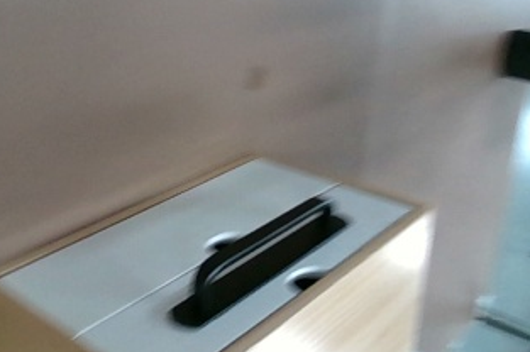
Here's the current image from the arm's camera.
How much distance separates the camera from the handle at <261, 253> (cm)? Use a full sentence.
Relative to the camera, the handle at <261, 253> sits at a depth of 49.3 centimetres.
How broad is the handle at <261, 253> (cm)? Use a full sentence.
The handle at <261, 253> is roughly 4.0 centimetres across.
